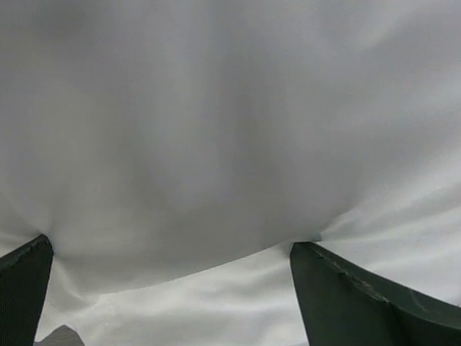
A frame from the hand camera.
The side offset from the fingertips to the white cloth near 181,113 works out to 0.3cm right.
Counting only the direction the gripper points, the white cloth near 181,113 is ahead of the jaw tips by 0.6cm.
